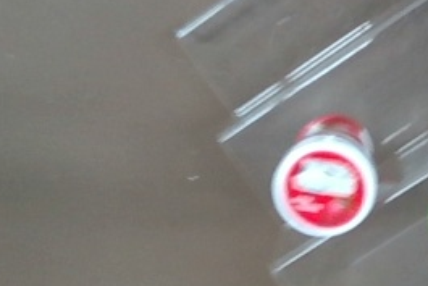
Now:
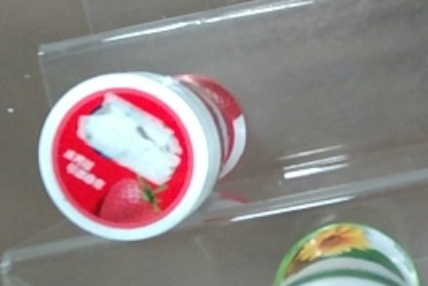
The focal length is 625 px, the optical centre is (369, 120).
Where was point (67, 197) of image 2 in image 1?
[302, 223]
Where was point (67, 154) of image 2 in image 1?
[293, 200]
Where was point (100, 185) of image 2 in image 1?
[318, 209]
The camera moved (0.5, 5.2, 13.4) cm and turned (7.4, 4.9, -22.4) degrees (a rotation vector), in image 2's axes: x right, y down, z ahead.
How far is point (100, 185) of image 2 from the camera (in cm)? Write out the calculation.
In image 1: (318, 209)
Lens distortion: small
With the camera's turn undone = (318, 209) rotated by (-7.4, -4.9, 22.4) degrees = (216, 255)
Shift in x = 216 − 100 = 116 px
Pixels from centre = 216 − 369 = -153 px
Depth = (focal length × move right − pixels from centre × move ahead) / shift = (625 × 0.5 − (-153) × 13.4) / 116 = (312.5 − (-2050.2)) / 116 = 2362.7 / 116 = 20.4 cm
